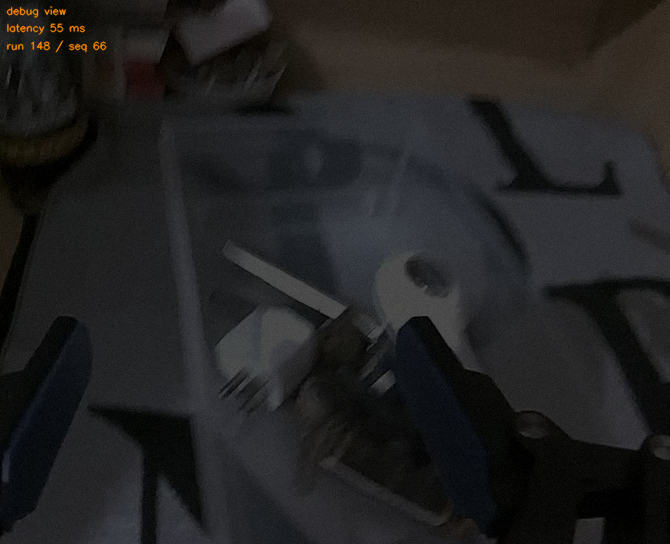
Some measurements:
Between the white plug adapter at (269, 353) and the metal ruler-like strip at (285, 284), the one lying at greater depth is the metal ruler-like strip.
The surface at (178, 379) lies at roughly 9 inches from the camera.
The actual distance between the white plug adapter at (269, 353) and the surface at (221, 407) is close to 2 inches.
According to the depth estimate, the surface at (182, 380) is 9 inches from the camera.
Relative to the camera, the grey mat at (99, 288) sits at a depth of 10 inches.
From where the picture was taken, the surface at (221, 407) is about 9 inches away.
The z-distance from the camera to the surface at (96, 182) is 12 inches.
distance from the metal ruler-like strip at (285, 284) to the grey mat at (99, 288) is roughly 4 inches
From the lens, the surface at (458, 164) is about 17 inches away.
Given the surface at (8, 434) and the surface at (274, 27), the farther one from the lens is the surface at (274, 27).
